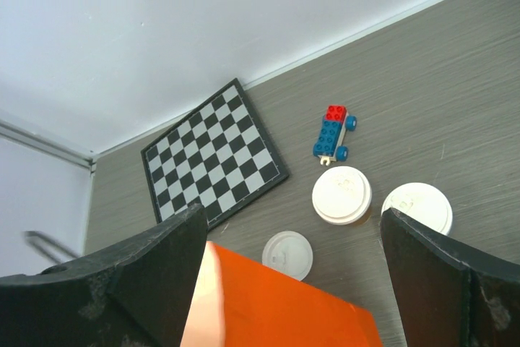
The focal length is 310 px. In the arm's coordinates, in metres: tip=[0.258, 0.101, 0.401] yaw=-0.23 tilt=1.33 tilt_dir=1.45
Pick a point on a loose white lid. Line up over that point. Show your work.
Loose white lid: pixel (287, 254)
Going straight down, the gripper lands at: (404, 287)
Error right in the picture ≈ -0.191 m
Error up in the picture ≈ 0.063 m
Picture right, in the arm's axes = (cos(yaw), sin(yaw)) = (cos(-0.23), sin(-0.23)) = (0.974, -0.228)
Picture up, in the arm's axes = (-sin(yaw), cos(yaw)) = (0.228, 0.974)
Move = error right × picture right + error up × picture up = -0.191 × (0.974, -0.228) + 0.063 × (0.228, 0.974) = (-0.172, 0.105) m
New position = tip + move = (0.258, 0.101) + (-0.172, 0.105) = (0.086, 0.206) m
Distance to move = √((-0.172)² + 0.105²) = 0.202 m
Lined up before the move (within 0.02 m)? 0.202 ≥ 0.02, so no
